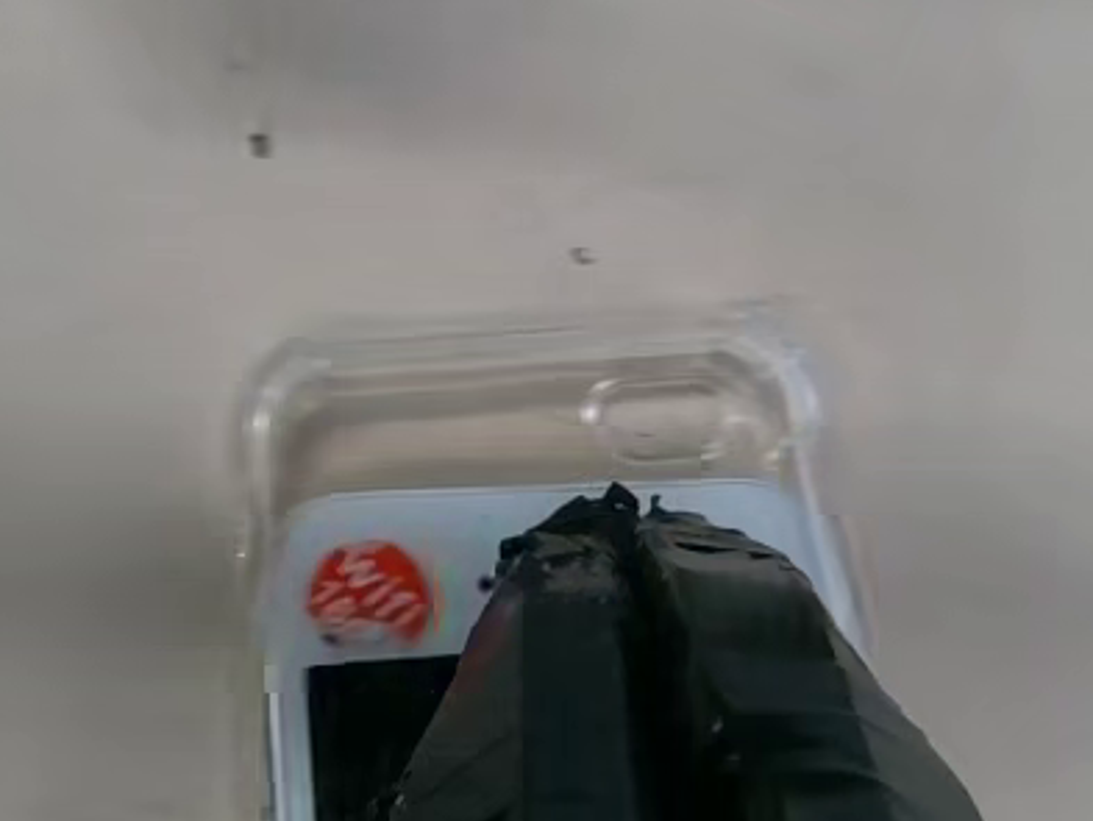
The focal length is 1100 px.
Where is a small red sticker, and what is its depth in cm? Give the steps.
Pixel: (371, 588)
Edge pixels: (310, 589), (432, 594)
Apparent size = √((432 − 310)² + (594 − 589)²) = 122 px
Physical size ≈ 1.1 cm
Distance = focal length × physical size ÷ apparent size = 1100 × 1.1 ÷ 122 = 9.9 cm
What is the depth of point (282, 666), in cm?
9.8
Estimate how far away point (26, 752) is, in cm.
9.7
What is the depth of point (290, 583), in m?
0.101
